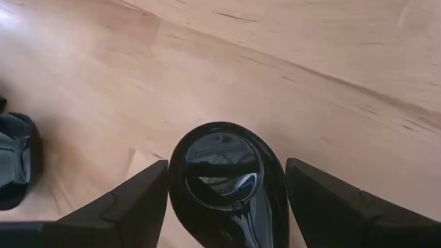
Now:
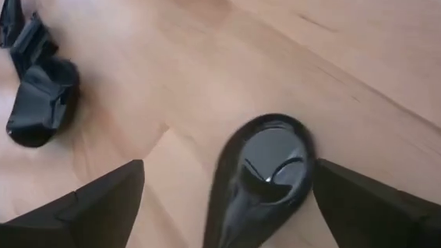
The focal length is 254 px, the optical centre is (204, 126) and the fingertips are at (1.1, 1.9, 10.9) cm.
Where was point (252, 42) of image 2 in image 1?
[187, 50]
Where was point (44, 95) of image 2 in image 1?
[7, 153]
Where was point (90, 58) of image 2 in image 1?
[41, 104]
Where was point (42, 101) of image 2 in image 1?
[6, 159]
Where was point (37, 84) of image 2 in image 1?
out of view
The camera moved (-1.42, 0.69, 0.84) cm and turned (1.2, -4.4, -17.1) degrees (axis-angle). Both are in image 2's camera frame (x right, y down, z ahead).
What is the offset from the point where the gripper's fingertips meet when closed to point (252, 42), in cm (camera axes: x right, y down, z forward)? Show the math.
In image 1: (187, 50)
Lens distortion: small
Corrected for the turn = (187, 50) rotated by (-1.2, 4.4, 17.1) degrees = (228, 57)
Disparity in x = 228 - 252 = -24 px
Pixels from centre = 228 - 204 = 24 px
Depth = (focal length * move right - pixels from centre * move ahead) / disparity = (254 * (-1.42) - 24 * 0.84) / (-24) = (-360.68 - 20.16) / (-24) = -380.84 / (-24) = 15.9 cm
Right of the camera = (x - centre x) * depth / focal length = (252 - 204) * 15.9 / 254 = 3.0 cm
Down from the camera = (y - centre y) * depth / focal length = (42 - 126) * 15.9 / 254 = -5.3 cm
From the fingertips = (right, down, depth) - fingertips = (3.0, -5.3, 15.9) - (1.1, 1.9, 10.9) = (1.9, -7.2, 5.0) cm
Would closing now pinch that exact spot? no
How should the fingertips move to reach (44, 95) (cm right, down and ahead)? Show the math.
In image 1: (7, 153)
Lens distortion: small
Corrected for the turn = (7, 153) rotated by (-1.2, 4.4, 17.1) degrees = (36, 103)
Disparity in x = 36 - 44 = -8 px, too small to triangulate
Depth by eye ~ 23.0 cm
Right of the camera ~ -14.7 cm
Down from the camera ~ -2.8 cm
From the fingertips = (right, down, depth) - fingertips = (-14.7, -2.8, 23.0) - (1.1, 1.9, 10.9) = (-15.8, -4.7, 12.1) cm
Would closing now pinch that exact spot? no
